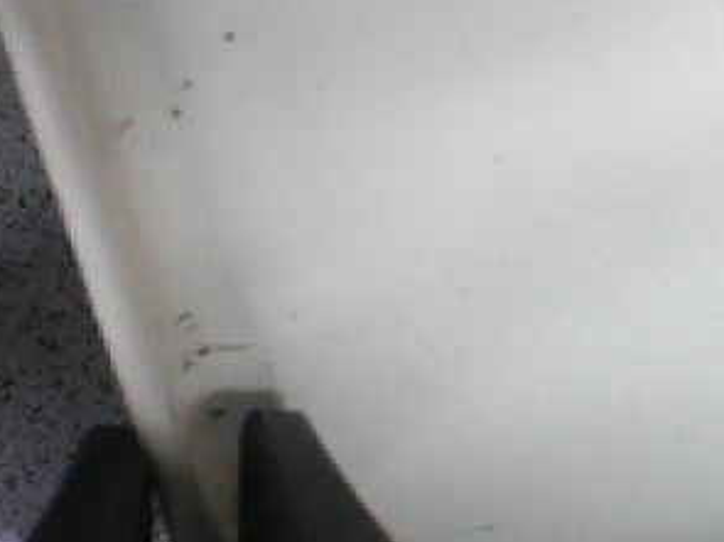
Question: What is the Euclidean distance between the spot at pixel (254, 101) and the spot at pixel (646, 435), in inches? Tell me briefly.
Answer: Roughly 2.3 inches in a straight line.

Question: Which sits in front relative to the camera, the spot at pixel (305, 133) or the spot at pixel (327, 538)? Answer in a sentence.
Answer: I'd say the spot at pixel (327, 538).

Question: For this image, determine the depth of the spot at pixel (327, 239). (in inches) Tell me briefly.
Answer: Estimated at 5.3 inches.

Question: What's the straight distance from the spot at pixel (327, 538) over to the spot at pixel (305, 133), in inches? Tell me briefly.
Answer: Estimated: 2.0 inches.

